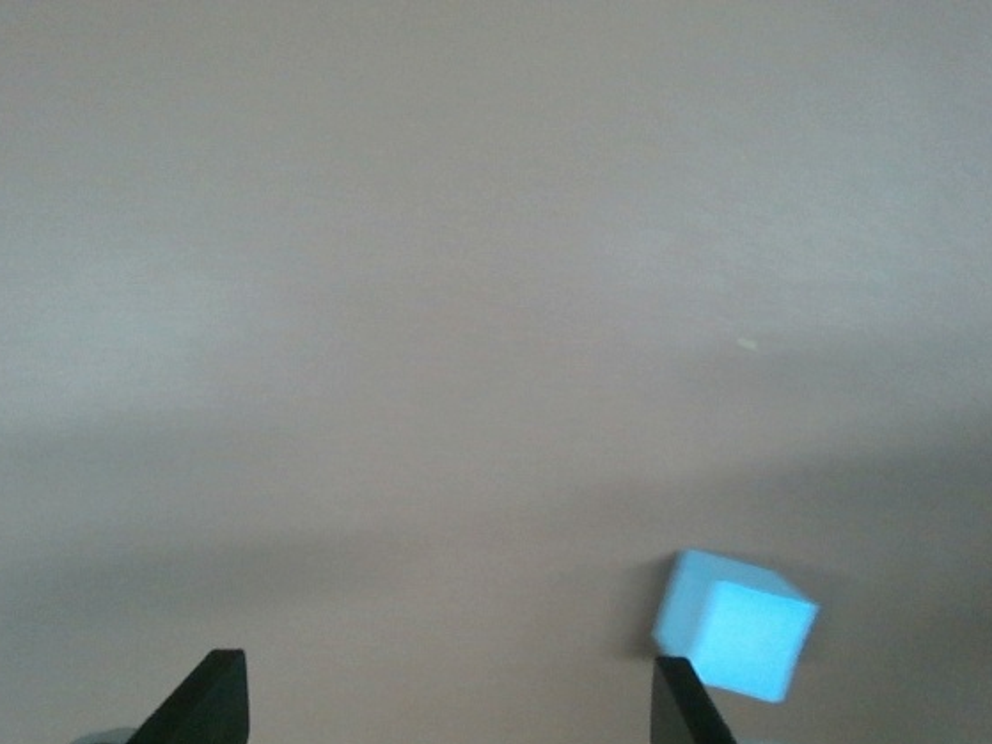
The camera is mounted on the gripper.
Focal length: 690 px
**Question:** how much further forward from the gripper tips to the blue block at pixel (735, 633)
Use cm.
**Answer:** approximately 19.9cm

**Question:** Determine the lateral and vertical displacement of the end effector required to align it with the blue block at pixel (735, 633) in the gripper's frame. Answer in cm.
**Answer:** 14.0cm to the right and 6.2cm down

